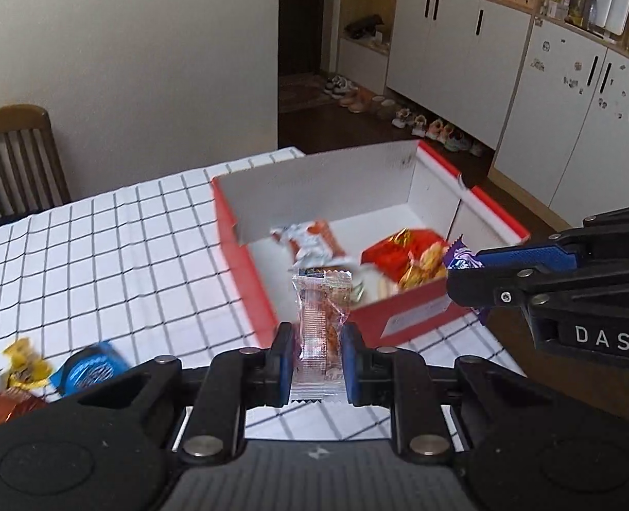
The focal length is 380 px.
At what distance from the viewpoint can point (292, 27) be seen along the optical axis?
261.0 centimetres

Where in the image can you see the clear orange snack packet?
[321,335]

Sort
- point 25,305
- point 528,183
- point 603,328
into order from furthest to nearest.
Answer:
point 528,183 → point 25,305 → point 603,328

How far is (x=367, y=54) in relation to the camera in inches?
98.19

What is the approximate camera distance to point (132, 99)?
3.380 ft

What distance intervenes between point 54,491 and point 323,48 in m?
3.26

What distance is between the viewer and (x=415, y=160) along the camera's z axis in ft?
1.64

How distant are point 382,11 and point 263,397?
314.5 cm

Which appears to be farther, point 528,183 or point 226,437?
point 528,183

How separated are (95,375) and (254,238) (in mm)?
252

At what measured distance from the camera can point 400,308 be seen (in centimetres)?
31.4

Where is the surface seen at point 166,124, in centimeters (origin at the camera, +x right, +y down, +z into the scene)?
(-49.0, -42.7, 114.8)

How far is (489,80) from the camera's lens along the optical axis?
171.1cm

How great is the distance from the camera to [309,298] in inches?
6.03

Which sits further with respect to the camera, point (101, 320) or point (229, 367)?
point (101, 320)

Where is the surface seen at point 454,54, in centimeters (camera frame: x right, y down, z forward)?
(78.4, -111.7, 184.2)

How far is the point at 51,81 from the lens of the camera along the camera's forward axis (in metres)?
0.84

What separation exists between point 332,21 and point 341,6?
0.496 feet
